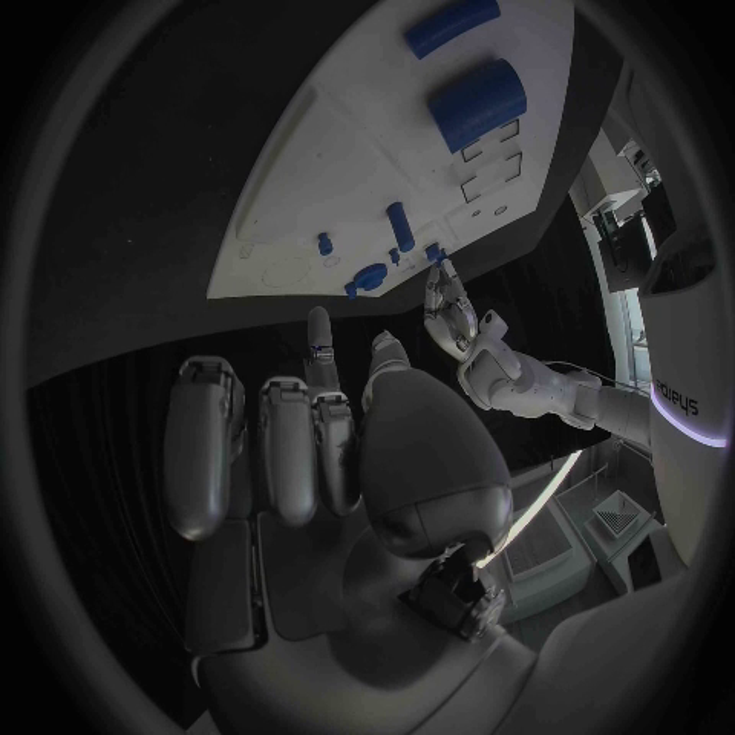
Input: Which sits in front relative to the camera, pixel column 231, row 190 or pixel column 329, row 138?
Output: pixel column 329, row 138
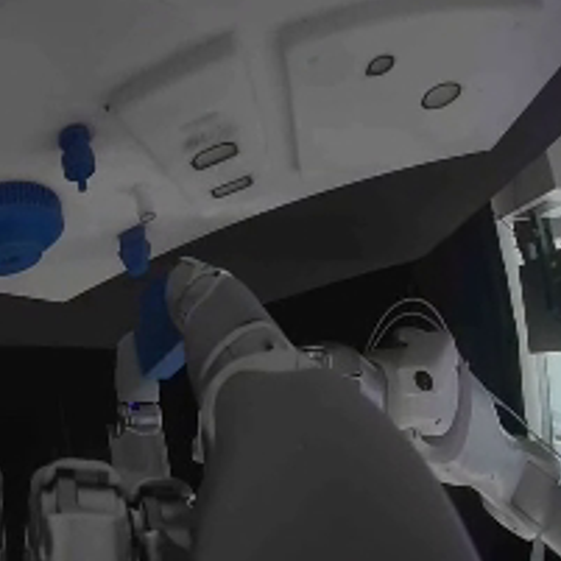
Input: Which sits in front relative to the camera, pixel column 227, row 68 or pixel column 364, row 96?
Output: pixel column 227, row 68
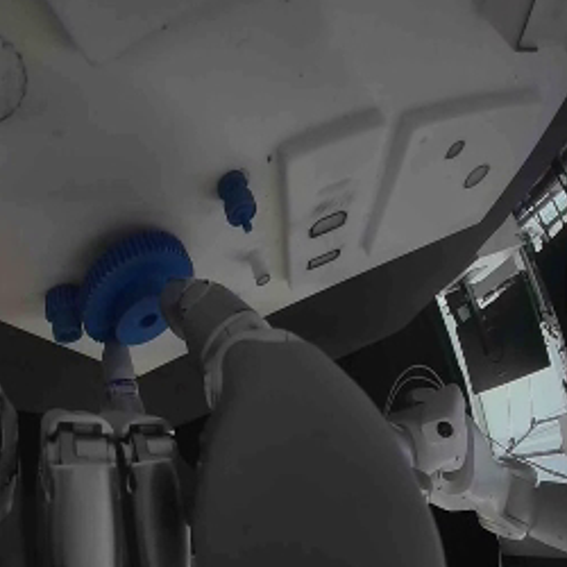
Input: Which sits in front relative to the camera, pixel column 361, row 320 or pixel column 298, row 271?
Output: pixel column 298, row 271
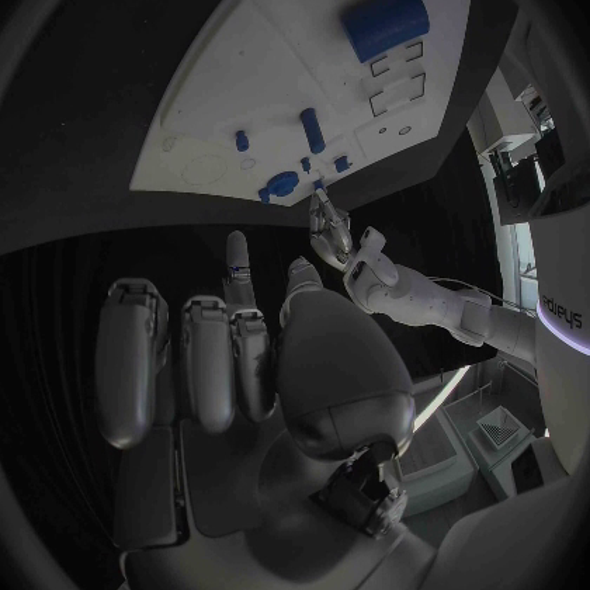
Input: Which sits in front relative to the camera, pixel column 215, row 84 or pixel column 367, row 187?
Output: pixel column 215, row 84
